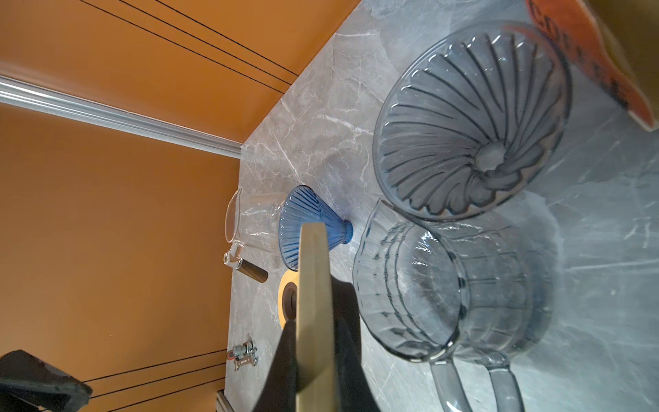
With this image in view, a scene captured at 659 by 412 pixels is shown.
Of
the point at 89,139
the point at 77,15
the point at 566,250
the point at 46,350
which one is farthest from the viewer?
the point at 89,139

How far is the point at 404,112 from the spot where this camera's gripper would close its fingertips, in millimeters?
155

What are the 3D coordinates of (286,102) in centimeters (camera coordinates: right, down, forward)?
(-8.5, -21.3, 54.5)

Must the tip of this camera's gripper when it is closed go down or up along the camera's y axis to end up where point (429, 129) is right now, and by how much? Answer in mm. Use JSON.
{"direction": "up", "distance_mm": 102}

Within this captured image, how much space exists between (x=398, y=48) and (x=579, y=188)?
0.750 feet

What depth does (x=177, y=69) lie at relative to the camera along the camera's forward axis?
52.6 cm

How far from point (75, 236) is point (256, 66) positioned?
590 mm

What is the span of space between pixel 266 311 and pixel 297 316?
0.466 meters

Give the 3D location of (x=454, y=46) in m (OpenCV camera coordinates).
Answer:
(0.086, -0.092, 0.149)

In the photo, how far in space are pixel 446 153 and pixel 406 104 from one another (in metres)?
0.049

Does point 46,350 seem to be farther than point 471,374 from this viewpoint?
Yes

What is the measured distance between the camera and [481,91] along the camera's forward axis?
0.164m

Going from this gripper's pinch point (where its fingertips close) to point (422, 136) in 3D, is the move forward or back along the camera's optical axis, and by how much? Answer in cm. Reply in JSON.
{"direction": "forward", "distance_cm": 8.8}

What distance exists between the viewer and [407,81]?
17.1 cm

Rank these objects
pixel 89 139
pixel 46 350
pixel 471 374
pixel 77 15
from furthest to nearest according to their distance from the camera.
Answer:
pixel 89 139 → pixel 46 350 → pixel 77 15 → pixel 471 374

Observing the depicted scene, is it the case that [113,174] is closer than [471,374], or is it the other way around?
[471,374]

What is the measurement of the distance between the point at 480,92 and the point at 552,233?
10.3 cm

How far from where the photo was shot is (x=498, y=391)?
0.168m

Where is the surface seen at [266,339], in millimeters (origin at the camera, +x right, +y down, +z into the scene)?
(-115, 269, 476)

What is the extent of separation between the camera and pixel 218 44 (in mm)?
469

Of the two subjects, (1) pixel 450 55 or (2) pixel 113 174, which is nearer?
(1) pixel 450 55

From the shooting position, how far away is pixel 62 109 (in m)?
0.591

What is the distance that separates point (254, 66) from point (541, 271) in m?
0.572

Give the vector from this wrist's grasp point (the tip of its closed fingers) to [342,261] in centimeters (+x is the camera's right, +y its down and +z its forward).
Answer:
(2.9, 3.1, 22.7)

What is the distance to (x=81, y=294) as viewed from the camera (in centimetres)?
55.8

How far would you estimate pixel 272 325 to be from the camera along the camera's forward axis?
46.3 centimetres

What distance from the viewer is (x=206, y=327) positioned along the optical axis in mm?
699
